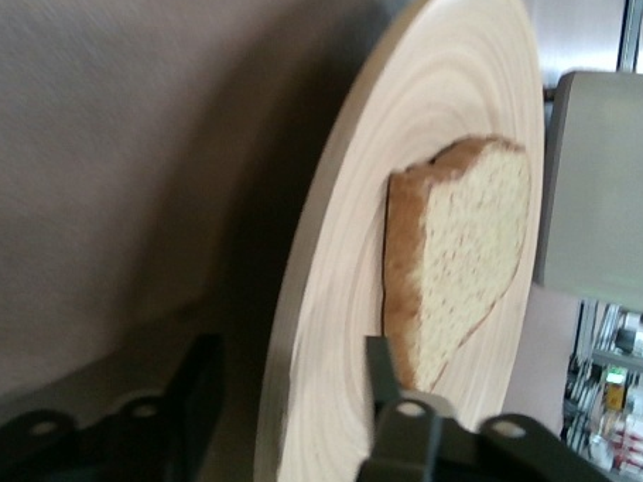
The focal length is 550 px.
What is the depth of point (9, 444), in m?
0.105
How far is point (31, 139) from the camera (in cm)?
11.5
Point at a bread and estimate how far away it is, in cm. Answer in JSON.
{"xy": [458, 208], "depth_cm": 24.3}
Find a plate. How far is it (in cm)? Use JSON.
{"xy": [452, 71], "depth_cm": 23.9}
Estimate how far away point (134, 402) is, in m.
0.121
